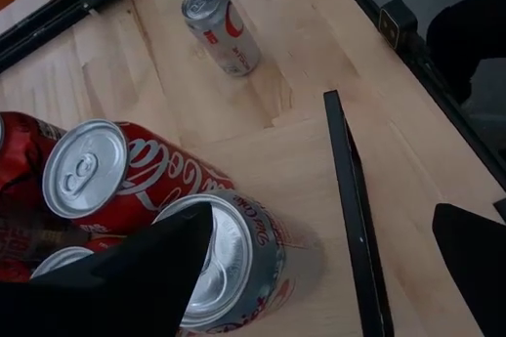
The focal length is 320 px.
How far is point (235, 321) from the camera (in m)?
0.127
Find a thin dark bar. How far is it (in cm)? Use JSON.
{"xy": [376, 320], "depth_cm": 18.8}
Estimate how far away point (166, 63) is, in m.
0.538
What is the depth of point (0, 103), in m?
0.630
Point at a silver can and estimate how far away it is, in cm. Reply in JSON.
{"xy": [215, 23], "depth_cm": 39.0}
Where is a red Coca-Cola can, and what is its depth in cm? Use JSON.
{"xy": [117, 172], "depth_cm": 15.5}
